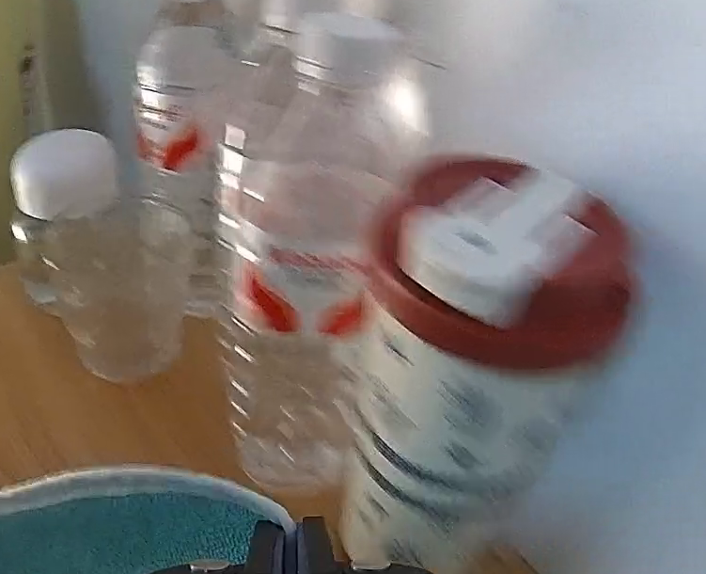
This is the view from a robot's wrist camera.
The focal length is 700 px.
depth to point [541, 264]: 0.180 meters
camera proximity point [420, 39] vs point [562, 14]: point [562, 14]
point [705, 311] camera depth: 0.211 meters
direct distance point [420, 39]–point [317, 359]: 0.139 meters
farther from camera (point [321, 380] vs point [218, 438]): point [218, 438]
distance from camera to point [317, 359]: 0.280 meters
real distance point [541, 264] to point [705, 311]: 0.075 meters
